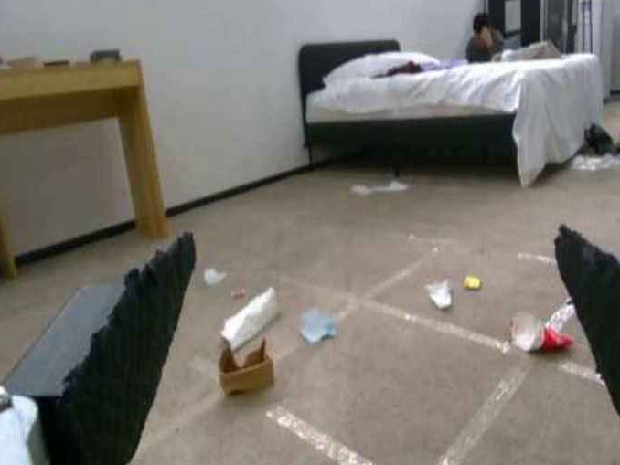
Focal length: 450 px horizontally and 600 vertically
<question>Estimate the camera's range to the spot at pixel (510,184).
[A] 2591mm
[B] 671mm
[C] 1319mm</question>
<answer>[A] 2591mm</answer>
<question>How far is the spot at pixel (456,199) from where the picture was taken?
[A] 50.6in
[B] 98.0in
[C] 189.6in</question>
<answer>[B] 98.0in</answer>
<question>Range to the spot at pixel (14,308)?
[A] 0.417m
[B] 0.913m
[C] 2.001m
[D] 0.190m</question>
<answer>[C] 2.001m</answer>
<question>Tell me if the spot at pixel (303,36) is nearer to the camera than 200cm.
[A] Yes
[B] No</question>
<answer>[B] No</answer>
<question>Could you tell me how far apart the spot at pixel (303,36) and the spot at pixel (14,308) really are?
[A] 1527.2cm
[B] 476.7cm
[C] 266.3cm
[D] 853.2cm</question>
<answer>[C] 266.3cm</answer>
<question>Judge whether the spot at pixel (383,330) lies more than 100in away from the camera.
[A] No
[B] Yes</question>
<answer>[A] No</answer>
